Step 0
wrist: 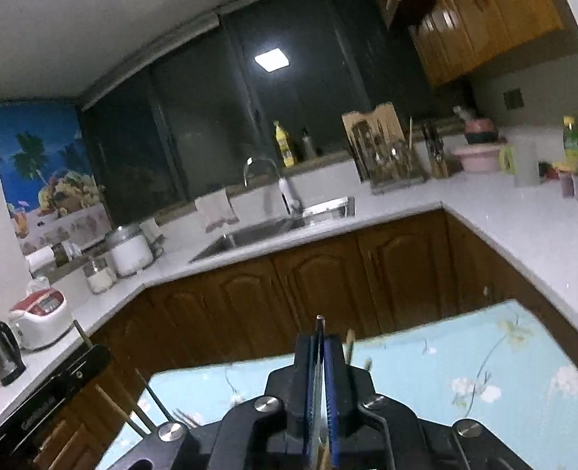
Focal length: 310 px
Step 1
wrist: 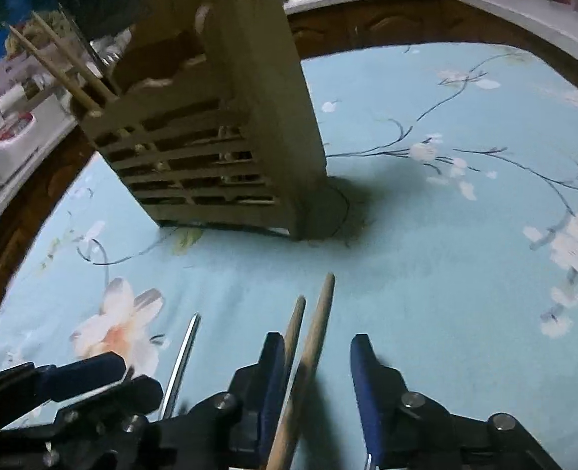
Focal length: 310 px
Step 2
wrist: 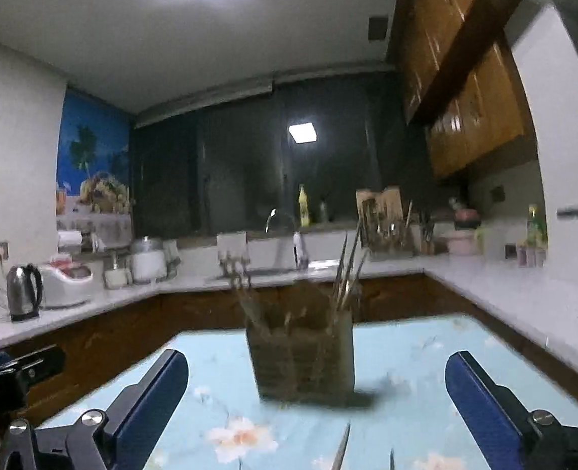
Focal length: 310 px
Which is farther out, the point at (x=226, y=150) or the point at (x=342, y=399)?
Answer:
I think the point at (x=226, y=150).
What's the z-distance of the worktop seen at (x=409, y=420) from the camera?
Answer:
Roughly 319 mm from the viewpoint.
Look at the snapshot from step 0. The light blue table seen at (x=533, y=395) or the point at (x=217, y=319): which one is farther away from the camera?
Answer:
The point at (x=217, y=319) is the more distant one.
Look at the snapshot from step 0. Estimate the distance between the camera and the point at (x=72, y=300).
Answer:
1488 mm.
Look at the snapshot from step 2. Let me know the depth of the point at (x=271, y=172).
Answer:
About 2273 mm.
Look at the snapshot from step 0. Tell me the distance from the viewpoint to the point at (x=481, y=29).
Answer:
I'd estimate 704 mm.
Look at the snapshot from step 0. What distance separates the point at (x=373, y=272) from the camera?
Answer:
The point at (x=373, y=272) sits about 1203 mm away.
